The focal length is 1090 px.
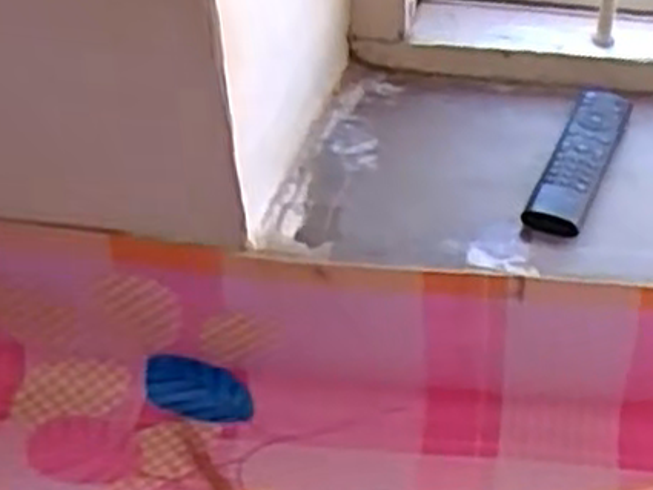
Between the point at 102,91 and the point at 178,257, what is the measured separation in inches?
5.01

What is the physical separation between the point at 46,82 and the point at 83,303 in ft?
0.579

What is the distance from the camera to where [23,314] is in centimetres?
88.8

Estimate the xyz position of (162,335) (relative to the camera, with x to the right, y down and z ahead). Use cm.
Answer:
(-11.7, 6.6, 87.0)

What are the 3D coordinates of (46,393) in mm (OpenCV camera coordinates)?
(-206, 112, 918)

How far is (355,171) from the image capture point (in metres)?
0.851

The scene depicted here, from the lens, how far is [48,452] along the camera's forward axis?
2.889ft

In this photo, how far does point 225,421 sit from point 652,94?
0.426m

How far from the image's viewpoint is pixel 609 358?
2.630 feet

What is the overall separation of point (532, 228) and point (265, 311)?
21.1 centimetres

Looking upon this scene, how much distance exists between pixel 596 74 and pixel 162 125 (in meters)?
0.355

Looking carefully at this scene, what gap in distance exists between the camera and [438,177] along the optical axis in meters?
0.839

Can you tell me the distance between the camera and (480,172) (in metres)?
0.825

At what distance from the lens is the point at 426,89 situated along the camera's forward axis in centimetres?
91.1

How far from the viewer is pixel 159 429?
0.886m

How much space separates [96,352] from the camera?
895mm

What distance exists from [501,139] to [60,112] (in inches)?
12.43

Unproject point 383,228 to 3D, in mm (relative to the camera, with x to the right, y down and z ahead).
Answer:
(43, -12, 809)
